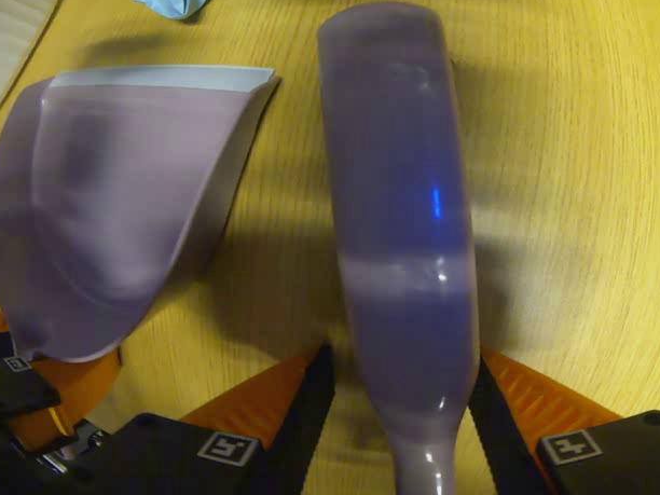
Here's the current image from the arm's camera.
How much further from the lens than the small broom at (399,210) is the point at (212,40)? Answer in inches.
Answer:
1.4 inches
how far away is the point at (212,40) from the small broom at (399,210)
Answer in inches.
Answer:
5.1 inches
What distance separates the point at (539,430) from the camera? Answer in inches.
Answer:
2.9 inches
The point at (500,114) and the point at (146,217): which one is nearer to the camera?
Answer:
the point at (500,114)
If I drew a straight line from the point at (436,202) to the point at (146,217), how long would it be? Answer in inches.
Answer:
4.9 inches
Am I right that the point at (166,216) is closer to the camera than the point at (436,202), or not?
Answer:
no
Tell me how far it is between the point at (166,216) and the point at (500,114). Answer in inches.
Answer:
5.7 inches
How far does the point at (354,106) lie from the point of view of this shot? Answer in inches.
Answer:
3.6 inches
